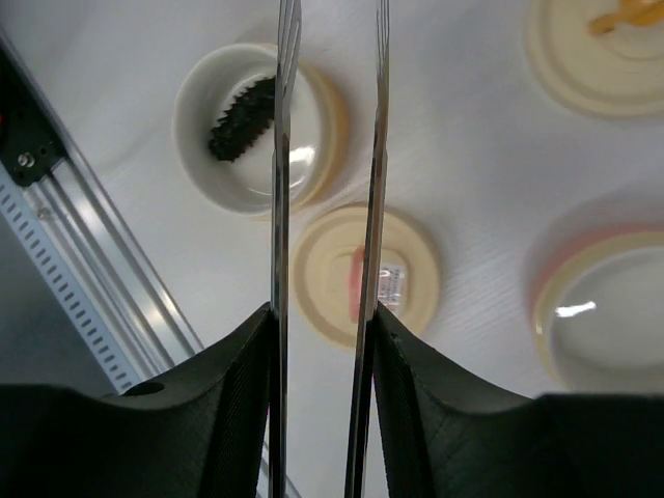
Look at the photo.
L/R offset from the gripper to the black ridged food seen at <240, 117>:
left: 2 in
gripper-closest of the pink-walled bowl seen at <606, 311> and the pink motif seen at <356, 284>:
the pink motif
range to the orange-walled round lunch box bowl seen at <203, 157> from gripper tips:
8 in
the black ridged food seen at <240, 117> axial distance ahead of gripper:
7 in
